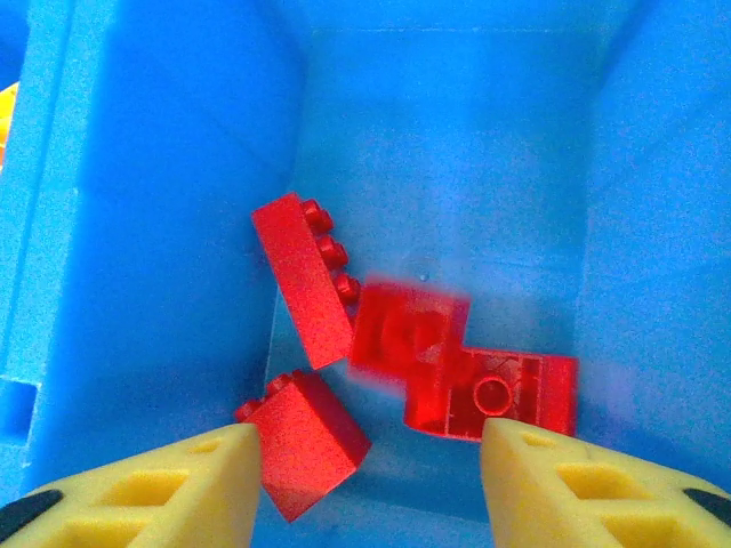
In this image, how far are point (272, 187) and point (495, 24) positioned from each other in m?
0.116

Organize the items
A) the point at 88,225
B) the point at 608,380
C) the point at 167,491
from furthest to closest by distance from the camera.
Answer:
1. the point at 608,380
2. the point at 88,225
3. the point at 167,491

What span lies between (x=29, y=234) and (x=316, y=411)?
0.099 m

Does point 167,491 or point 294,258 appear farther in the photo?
point 294,258

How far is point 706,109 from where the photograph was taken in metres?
0.103

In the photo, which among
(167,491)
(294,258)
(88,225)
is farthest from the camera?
(294,258)

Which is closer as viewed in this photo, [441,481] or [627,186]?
[627,186]

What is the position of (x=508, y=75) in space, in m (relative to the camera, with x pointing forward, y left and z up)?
(0.187, -0.060, 0.084)

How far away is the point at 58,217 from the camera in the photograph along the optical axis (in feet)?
0.300

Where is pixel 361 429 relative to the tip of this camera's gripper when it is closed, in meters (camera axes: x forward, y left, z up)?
(0.086, 0.003, -0.027)

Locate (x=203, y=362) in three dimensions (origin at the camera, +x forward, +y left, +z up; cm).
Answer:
(14.4, 5.3, -2.9)

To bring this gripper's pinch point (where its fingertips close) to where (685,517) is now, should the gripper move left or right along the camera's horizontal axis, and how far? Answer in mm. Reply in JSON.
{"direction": "right", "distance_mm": 40}

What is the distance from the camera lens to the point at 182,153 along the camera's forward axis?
0.405ft

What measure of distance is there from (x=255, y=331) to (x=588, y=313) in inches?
5.01

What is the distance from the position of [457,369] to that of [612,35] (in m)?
0.141

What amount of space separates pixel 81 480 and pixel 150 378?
0.054 metres

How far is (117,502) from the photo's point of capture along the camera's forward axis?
0.218 ft

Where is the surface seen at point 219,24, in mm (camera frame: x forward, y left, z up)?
(133, 44, 75)

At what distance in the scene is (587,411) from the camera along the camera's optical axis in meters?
0.153

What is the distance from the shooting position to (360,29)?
0.198 m

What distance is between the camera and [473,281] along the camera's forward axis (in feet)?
0.595

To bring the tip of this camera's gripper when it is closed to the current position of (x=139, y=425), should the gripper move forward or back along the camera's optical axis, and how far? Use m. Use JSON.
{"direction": "forward", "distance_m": 0.023}

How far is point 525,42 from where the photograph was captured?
0.186 m

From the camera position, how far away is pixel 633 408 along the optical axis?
122 mm

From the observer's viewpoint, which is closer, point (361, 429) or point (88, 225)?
point (88, 225)

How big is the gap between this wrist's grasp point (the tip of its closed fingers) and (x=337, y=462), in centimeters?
6.2

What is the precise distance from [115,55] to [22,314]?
0.060m
